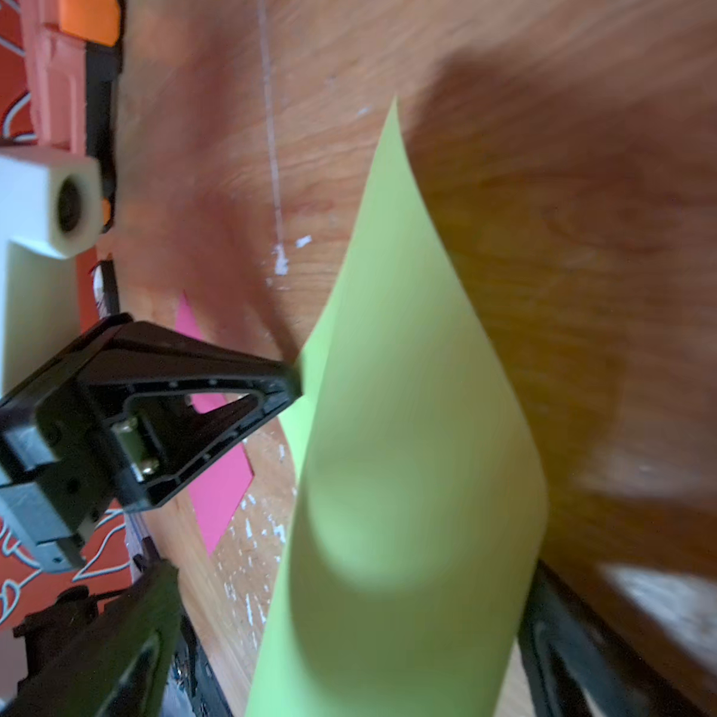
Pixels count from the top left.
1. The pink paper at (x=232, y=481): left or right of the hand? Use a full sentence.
Horizontally, the pink paper is offset from the gripper to the left.
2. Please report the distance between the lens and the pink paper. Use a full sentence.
From the lens, the pink paper is about 0.266 m away.
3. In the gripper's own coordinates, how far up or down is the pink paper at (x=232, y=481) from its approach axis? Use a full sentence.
The gripper's vertical error to the pink paper at (x=232, y=481), expressed in its own frame, is 0.103 m down.
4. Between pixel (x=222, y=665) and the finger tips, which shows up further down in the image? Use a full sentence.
Pixel (x=222, y=665) is further down in the image.
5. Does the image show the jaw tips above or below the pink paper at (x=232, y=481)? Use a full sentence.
The jaw tips appear below the pink paper at (x=232, y=481) in the image.
